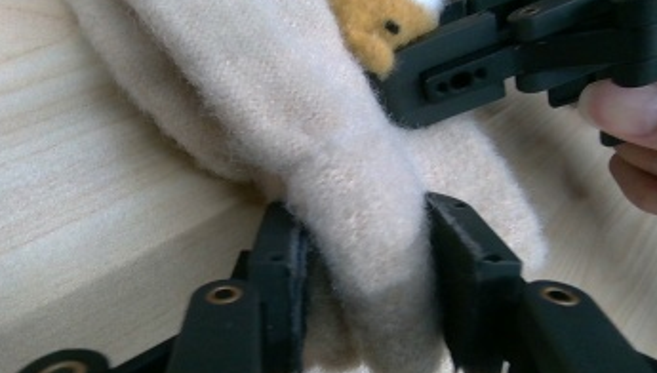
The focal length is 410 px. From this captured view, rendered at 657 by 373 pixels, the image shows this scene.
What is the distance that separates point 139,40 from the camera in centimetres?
10.2

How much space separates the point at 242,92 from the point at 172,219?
41 millimetres

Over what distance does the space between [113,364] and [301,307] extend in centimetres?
4.4

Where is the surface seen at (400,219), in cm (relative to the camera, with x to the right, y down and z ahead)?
(1.4, 0.7, 8.1)

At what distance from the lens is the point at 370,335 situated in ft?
0.270

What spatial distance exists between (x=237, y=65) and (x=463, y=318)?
64 mm

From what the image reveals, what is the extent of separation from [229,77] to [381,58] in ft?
0.112

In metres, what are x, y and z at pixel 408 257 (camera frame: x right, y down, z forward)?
(0.016, 0.014, 0.081)

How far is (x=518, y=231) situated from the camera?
10.7 cm

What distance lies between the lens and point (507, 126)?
0.183 m

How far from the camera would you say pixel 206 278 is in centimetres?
10.0

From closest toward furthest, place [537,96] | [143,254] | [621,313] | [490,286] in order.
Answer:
[490,286]
[143,254]
[621,313]
[537,96]

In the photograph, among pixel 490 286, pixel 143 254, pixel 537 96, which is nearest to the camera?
pixel 490 286

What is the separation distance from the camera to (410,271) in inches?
3.18

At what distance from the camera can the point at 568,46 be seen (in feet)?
0.266

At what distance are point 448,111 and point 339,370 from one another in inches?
2.79

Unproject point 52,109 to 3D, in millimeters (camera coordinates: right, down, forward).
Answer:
(-66, -18, 99)

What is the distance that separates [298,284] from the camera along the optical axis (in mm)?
75

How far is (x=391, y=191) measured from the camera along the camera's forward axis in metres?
0.082

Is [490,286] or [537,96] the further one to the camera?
[537,96]

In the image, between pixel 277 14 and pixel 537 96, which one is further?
pixel 537 96

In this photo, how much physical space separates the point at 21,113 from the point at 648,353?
0.236m

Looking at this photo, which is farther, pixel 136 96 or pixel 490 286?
pixel 136 96
